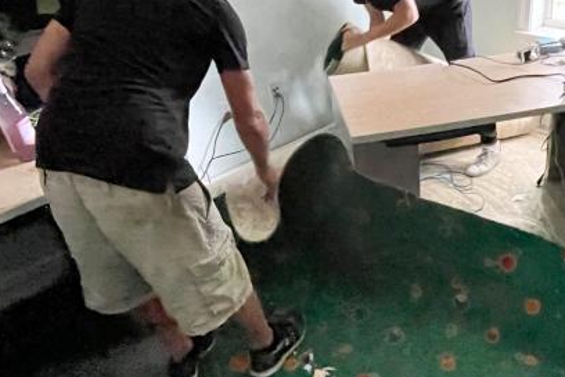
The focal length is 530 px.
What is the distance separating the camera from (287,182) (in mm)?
2212

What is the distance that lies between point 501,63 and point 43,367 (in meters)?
2.10

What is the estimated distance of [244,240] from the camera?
2.24 m

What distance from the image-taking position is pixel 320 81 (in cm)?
319

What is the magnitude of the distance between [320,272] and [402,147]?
0.61 meters

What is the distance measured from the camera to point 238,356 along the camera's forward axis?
1967mm

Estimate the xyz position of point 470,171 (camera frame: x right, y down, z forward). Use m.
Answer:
(1.02, -0.09, 2.70)

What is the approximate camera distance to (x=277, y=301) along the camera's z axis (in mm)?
2116

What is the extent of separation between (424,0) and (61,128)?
1927 millimetres

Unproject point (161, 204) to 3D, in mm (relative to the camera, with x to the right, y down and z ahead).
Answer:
(-285, 38, 1477)

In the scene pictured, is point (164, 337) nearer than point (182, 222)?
No

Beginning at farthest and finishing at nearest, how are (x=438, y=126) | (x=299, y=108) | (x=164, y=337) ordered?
(x=299, y=108), (x=164, y=337), (x=438, y=126)

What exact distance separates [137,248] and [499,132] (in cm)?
220

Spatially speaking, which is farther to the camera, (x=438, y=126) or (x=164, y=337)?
(x=164, y=337)

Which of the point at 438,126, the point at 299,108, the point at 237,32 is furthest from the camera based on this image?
the point at 299,108

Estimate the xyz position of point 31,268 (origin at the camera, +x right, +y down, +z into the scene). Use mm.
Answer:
(-785, 259, 2023)

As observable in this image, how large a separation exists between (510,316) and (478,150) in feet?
4.50

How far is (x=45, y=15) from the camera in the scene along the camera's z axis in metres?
2.04

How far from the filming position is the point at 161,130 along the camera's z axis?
1.41 m

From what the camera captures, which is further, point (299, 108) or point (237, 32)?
point (299, 108)

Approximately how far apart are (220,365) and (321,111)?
1.79m

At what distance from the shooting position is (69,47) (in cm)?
146

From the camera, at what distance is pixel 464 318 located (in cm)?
182
